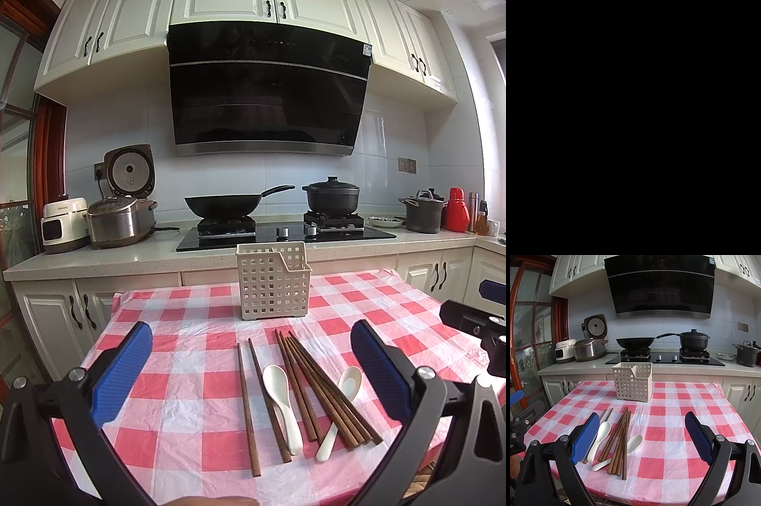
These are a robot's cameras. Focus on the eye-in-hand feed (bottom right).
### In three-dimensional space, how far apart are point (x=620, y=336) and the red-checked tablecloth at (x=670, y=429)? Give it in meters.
1.106

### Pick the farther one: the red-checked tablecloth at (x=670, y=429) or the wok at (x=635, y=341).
wok

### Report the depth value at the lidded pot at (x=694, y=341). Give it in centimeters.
72.4

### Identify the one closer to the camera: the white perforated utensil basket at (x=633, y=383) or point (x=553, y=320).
white perforated utensil basket at (x=633, y=383)

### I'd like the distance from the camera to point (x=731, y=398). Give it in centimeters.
62.2

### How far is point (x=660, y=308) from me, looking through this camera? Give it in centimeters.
92.1

